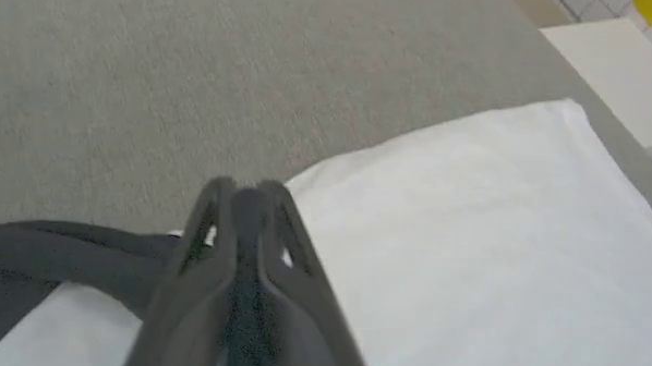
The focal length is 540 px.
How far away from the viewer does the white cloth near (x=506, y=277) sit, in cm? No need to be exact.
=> Approximately 30 cm.
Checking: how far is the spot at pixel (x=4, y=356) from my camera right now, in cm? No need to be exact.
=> Approximately 21 cm.
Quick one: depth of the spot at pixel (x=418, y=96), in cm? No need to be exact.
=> Approximately 36 cm.
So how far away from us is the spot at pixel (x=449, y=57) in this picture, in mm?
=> Approximately 395 mm.
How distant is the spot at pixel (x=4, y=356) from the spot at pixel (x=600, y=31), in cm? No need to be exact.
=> Approximately 93 cm.
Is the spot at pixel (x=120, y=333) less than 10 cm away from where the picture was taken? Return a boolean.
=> False
